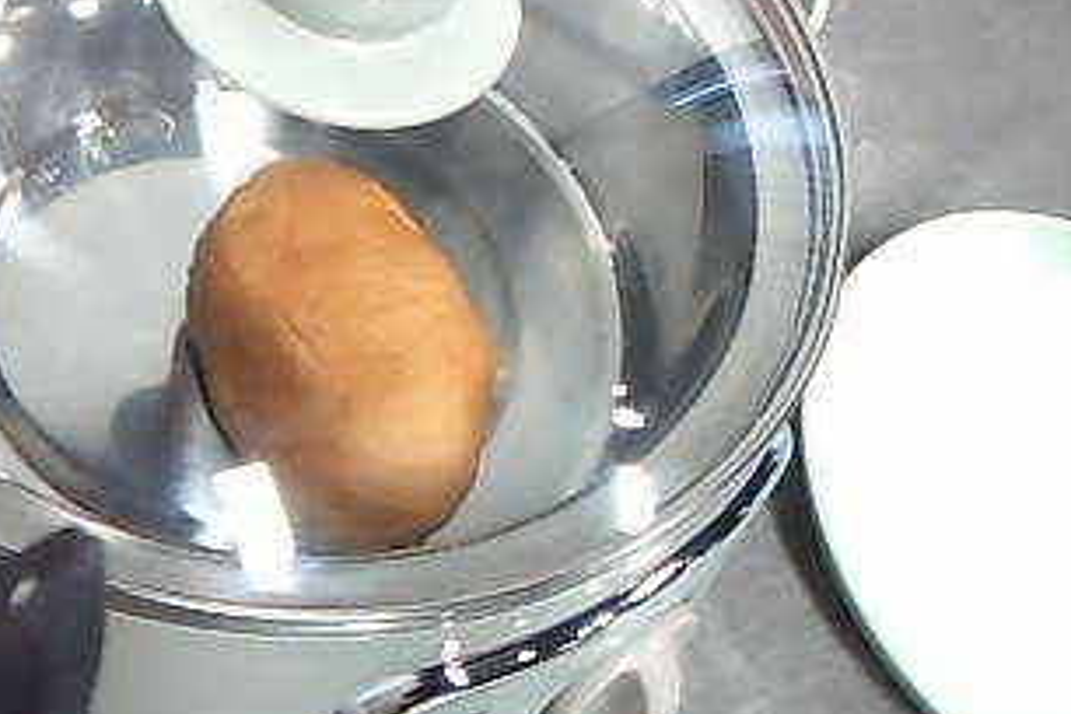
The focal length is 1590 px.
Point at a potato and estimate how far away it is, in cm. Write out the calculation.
Pixel: (344, 351)
Endpoints: (227, 199), (455, 505)
Size in pixels = sqrt((455 - 227)^2 + (505 - 199)^2) = 382 px
Real size: about 8.4 cm
Depth = focal length * real size / size in pixels = 1590 * 8.4 / 382 = 35.0 cm
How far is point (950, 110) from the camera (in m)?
0.609
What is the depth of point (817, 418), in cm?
49.4
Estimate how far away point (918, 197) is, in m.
0.577
